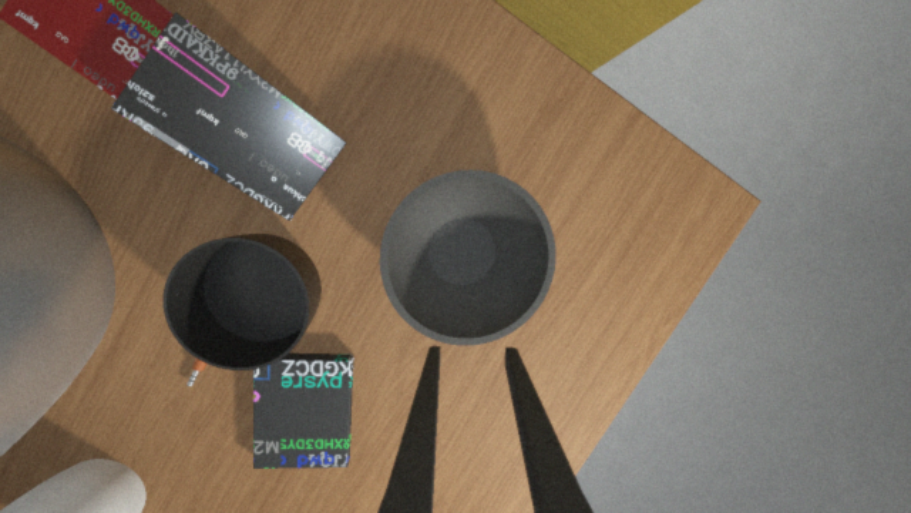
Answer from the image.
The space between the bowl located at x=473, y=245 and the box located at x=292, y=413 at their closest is 58 millimeters.
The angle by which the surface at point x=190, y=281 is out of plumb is 3 degrees.
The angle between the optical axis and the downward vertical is 12 degrees.
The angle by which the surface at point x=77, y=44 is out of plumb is 90 degrees.
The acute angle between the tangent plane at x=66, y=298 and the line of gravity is 12 degrees.
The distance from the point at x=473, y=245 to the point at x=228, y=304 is 168 millimeters.
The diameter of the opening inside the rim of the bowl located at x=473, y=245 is 99 millimeters.
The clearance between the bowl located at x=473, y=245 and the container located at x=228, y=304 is 43 millimeters.
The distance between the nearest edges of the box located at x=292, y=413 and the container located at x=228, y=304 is 7 millimeters.
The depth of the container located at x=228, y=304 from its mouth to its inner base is 37 millimeters.
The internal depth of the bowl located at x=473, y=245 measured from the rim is 35 millimeters.
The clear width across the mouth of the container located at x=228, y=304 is 75 millimeters.
